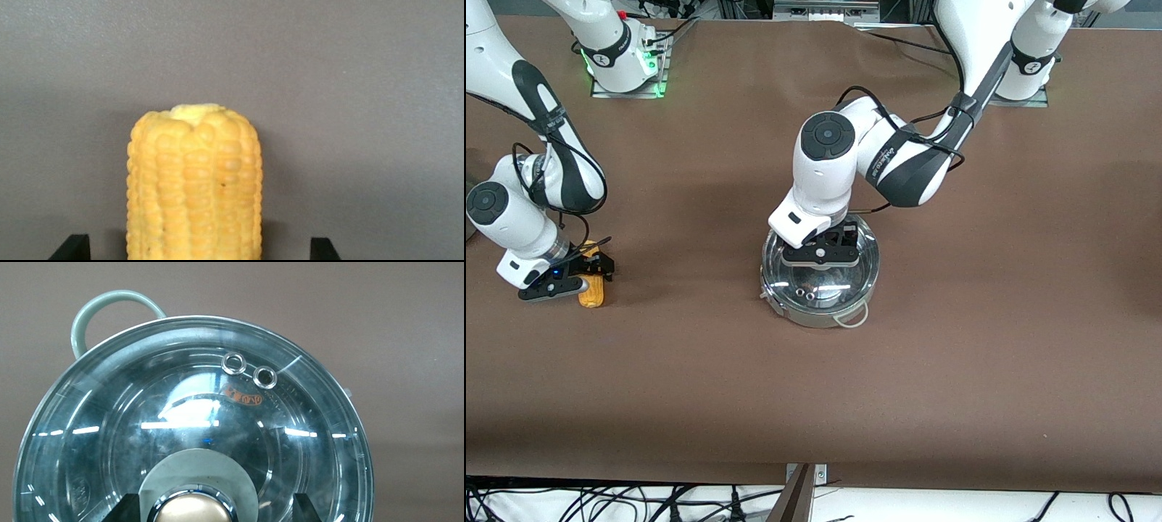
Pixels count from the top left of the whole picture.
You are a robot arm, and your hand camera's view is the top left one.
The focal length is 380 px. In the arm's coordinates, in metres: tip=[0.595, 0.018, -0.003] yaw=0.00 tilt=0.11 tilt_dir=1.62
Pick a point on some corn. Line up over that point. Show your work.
Corn: at (195, 219)
Spot straight below the gripper: (203, 246)
Offset right in the picture ≈ 0.000 m
Offset up in the picture ≈ 0.024 m
Picture right, in the arm's axes = (cos(yaw), sin(yaw)) = (cos(0.00), sin(0.00)) = (1.000, 0.000)
Picture up, in the arm's axes = (-sin(yaw), cos(yaw)) = (0.000, 1.000)
Move = offset right · picture right + offset up · picture up = 0.000 · (1.000, 0.000) + 0.024 · (0.000, 1.000) = (0.000, 0.024) m
Target = tip + move = (0.595, 0.018) + (0.000, 0.024) = (0.595, 0.042) m
Distance to move = √(0.000² + 0.024²) = 0.024 m
Lined up before the move (within 0.02 m)? 0.024 ≥ 0.02, so no
